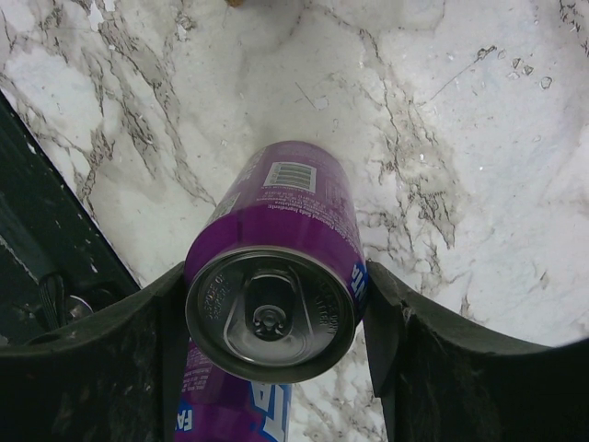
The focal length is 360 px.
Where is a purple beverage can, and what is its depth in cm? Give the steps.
Location: (274, 271)
Endpoints: (185, 264), (363, 260)
Apparent span = √((363 − 185)² + (264 − 260)²) = 178 px
Physical span ≈ 5.8 cm
Distance from the camera = focal length × physical span ÷ apparent span = 360 × 5.8 ÷ 178 = 11.7 cm
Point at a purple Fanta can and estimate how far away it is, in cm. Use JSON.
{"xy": [224, 407], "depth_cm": 15.5}
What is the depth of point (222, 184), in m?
0.217
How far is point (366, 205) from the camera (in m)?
0.217
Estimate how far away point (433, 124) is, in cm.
19.4
